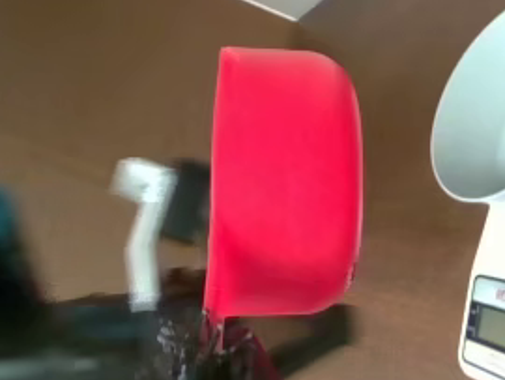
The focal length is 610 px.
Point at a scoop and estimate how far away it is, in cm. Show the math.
Pixel: (285, 216)
Edges: (212, 183), (360, 191)
Size in the image = √((360 − 212)² + (191 − 183)²) = 148 px
Physical size ≈ 2.3 cm
Distance from the camera = focal length × physical size ÷ size in the image = 610 × 2.3 ÷ 148 = 9.5 cm
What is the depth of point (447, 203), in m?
0.487
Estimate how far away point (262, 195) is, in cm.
9.2
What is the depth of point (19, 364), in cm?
29.2
